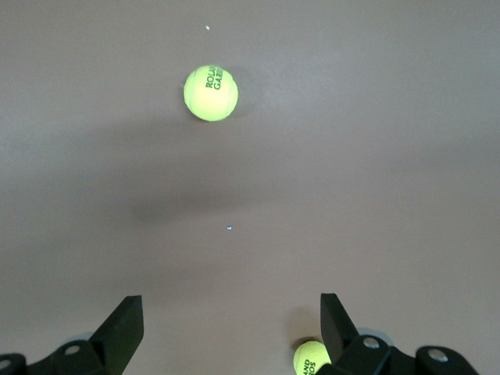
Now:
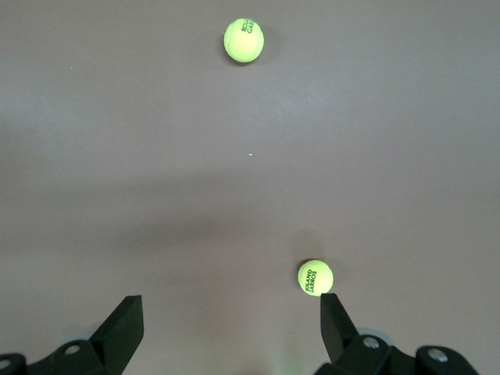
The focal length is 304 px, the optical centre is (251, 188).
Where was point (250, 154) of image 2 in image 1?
[229, 228]
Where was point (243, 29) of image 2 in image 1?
[208, 84]
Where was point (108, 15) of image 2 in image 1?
[24, 62]
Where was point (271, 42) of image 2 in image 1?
[249, 89]
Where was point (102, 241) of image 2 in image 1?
[55, 335]
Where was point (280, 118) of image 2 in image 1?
[264, 183]
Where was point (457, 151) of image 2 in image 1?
[480, 208]
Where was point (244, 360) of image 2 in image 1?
out of view
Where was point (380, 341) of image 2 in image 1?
on the gripper
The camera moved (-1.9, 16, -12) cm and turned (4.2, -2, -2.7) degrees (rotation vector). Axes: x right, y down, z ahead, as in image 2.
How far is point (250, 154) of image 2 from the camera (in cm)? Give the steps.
Same point in image 1: (229, 228)
Lens distortion: small
With the camera's turn undone = (229, 228) rotated by (-4.2, 2, 2.7) degrees = (237, 250)
Disparity in y = 250 - 154 = 96 px
Pixels from centre = 250 - 188 = 62 px
Depth = (focal length * move down - pixels from centre * move ahead) / disparity = (304 * 16 - 62 * (-12)) / 96 = (4864 - (-744)) / 96 = 5608 / 96 = 58.4 cm
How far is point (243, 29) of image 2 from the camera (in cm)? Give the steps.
Same point in image 1: (208, 84)
Lens distortion: small
With the camera's turn undone = (208, 84) rotated by (-4.2, 2, 2.7) degrees = (224, 107)
Disparity in y = 107 - 29 = 78 px
Pixels from centre = 107 - 188 = -81 px
Depth = (focal length * move down - pixels from centre * move ahead) / disparity = (304 * 16 - (-81) * (-12)) / 78 = (4864 - 972) / 78 = 3892 / 78 = 49.9 cm
